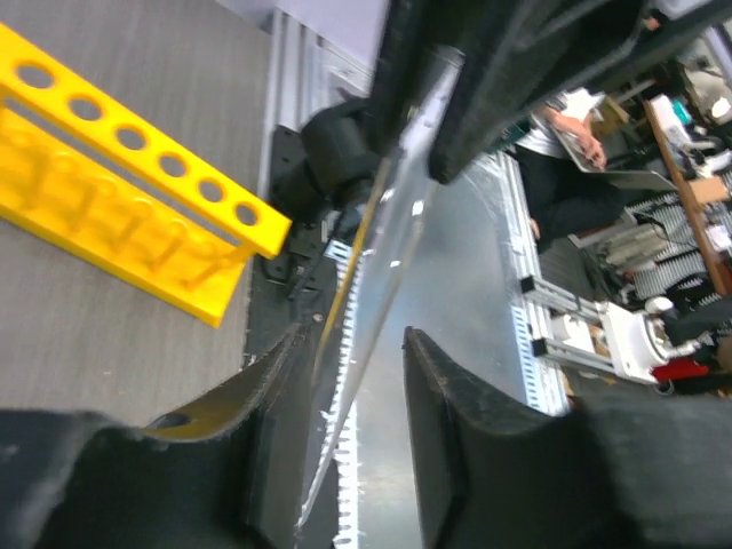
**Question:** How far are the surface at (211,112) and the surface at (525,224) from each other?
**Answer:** About 25.2 in apart.

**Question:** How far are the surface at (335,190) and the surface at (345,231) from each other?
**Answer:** About 5.6 in apart.

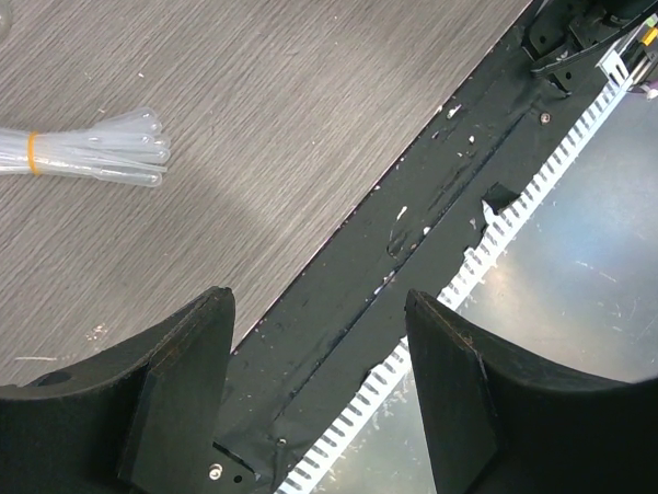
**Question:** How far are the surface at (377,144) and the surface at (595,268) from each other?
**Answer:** About 10.0 in apart.

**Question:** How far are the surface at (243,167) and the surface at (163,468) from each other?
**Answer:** About 9.7 in apart.

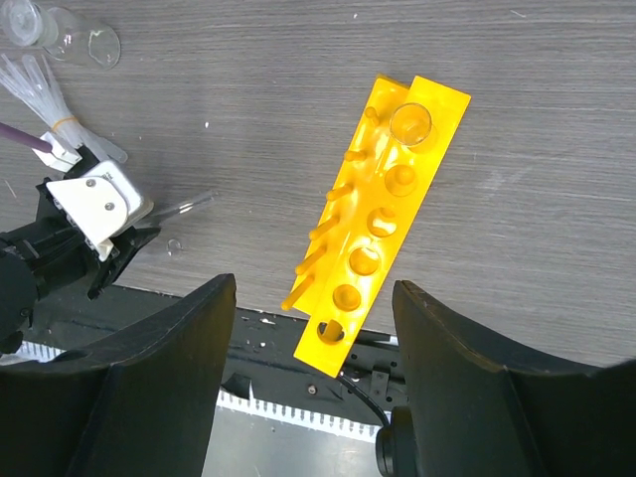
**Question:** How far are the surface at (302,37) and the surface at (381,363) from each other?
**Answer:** About 12.6 in apart.

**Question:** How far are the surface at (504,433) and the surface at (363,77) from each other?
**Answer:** About 13.1 in apart.

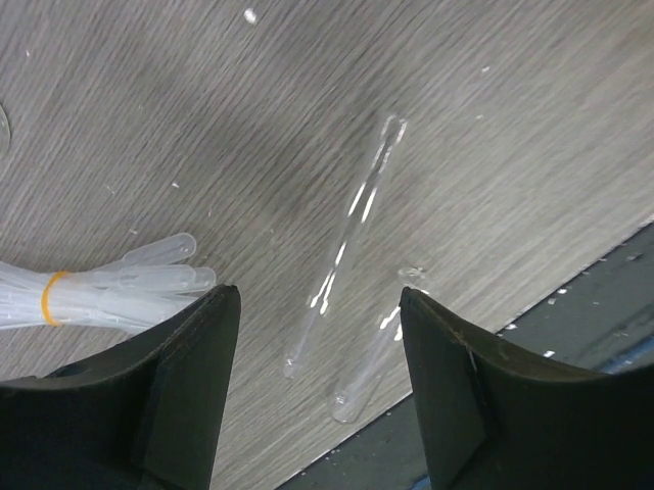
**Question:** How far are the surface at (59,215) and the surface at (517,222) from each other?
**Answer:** About 8.7 in apart.

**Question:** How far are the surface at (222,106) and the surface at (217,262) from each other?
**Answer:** About 3.0 in apart.

